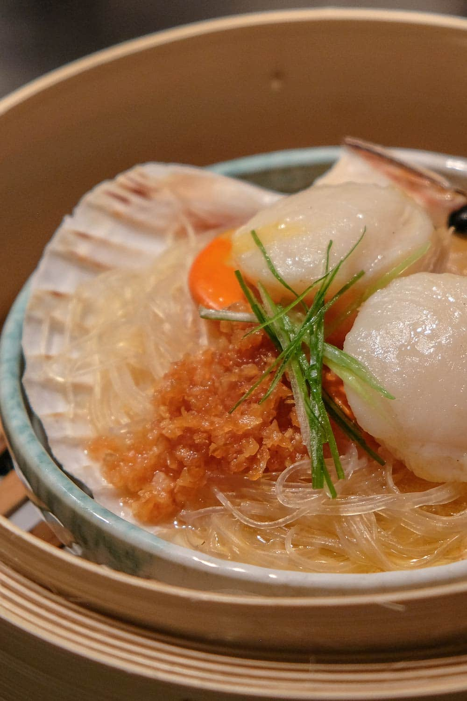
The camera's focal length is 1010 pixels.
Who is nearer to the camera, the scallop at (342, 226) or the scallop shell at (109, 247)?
the scallop
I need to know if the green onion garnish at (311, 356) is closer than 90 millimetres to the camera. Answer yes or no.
no
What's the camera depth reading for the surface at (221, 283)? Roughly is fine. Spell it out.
two hundred thirty-six millimetres
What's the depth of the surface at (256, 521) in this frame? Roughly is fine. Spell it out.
two hundred ten millimetres
